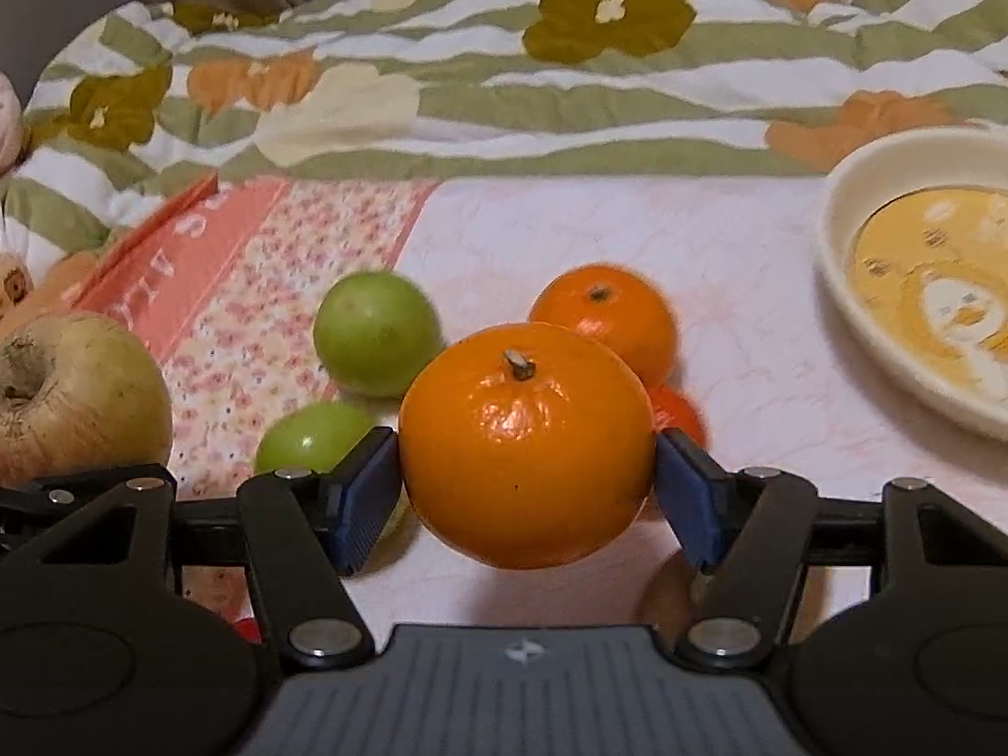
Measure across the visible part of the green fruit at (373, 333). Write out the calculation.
True span: about 5.0 cm
Opposite edges: (334, 380), (414, 285)
Span in the image = sqrt((414 - 334)^2 + (380 - 285)^2) = 124 px
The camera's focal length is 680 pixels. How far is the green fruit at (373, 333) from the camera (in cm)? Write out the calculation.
Distance from the camera = focal length * true span / span in the image = 680 * 5.0 / 124 = 27.4 cm
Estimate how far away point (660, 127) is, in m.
0.722
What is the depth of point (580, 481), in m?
0.120
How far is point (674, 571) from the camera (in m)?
0.173
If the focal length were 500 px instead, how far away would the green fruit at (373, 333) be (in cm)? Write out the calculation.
Distance from the camera = focal length * true span / span in the image = 500 * 5.0 / 124 = 20.2 cm
